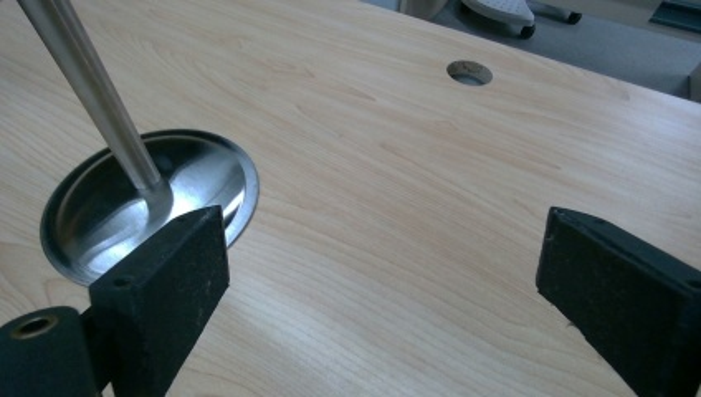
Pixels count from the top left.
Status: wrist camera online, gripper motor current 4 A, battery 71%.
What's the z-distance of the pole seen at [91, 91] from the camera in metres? 0.194 metres
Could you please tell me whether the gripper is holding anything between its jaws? No, there is nothing held between the jaws.
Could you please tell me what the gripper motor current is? The gripper motor current is 4 A.
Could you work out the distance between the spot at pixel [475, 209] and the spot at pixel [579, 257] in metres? 0.198 metres
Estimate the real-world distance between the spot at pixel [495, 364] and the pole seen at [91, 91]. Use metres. 0.272 metres
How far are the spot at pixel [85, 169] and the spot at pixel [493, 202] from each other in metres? 0.313 metres
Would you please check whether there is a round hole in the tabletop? Yes, there is a round hole in the tabletop.
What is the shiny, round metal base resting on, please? On a light wood-grain surface.
